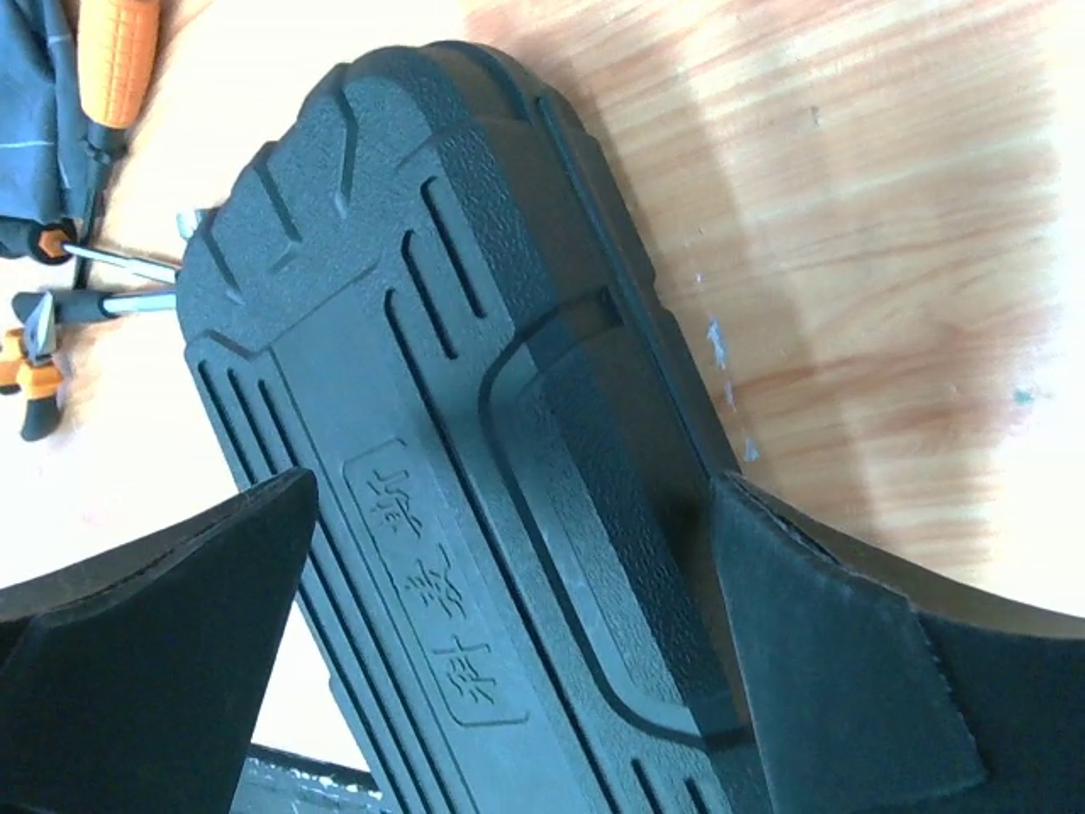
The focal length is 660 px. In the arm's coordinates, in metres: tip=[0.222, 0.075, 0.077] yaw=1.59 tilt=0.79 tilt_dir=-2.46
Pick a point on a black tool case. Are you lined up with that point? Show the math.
Black tool case: pixel (424, 317)
Where the gripper would land if lowered straight down: (509, 489)
Offset right in the picture ≈ -0.022 m
Offset up in the picture ≈ 0.037 m
Picture right, in the arm's axes = (cos(yaw), sin(yaw)) = (cos(1.59), sin(1.59)) = (-0.019, 1.000)
Picture up, in the arm's axes = (-sin(yaw), cos(yaw)) = (-1.000, -0.019)
Move = offset right × picture right + offset up × picture up = -0.022 × (-0.019, 1.000) + 0.037 × (-1.000, -0.019) = (-0.037, -0.023) m
Goal = tip + move = (0.222, 0.075) + (-0.037, -0.023) = (0.185, 0.052) m
Length of the move = √((-0.037)² + (-0.023)²) = 0.044 m
Lined up (within 0.02 m)? 0.044 ≥ 0.02, so no
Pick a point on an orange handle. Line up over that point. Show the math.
Orange handle: pixel (119, 29)
Where the gripper would land if lowered straight down: (509, 489)
Offset right in the picture ≈ -0.212 m
Offset up in the picture ≈ 0.131 m
Picture right, in the arm's axes = (cos(yaw), sin(yaw)) = (cos(1.59), sin(1.59)) = (-0.019, 1.000)
Picture up, in the arm's axes = (-sin(yaw), cos(yaw)) = (-1.000, -0.019)
Move = offset right × picture right + offset up × picture up = -0.212 × (-0.019, 1.000) + 0.131 × (-1.000, -0.019) = (-0.127, -0.214) m
Goal = tip + move = (0.222, 0.075) + (-0.127, -0.214) = (0.095, -0.139) m
Length of the move = √((-0.127)² + (-0.214)²) = 0.249 m
Lined up to begin with (within 0.02 m)? 0.249 ≥ 0.02, so no
